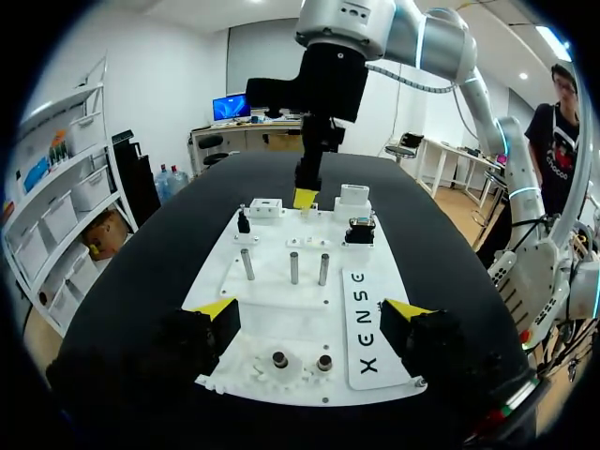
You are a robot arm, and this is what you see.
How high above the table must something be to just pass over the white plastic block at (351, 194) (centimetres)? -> About 6.3 cm
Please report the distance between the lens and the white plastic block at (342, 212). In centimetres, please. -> About 31.7 cm
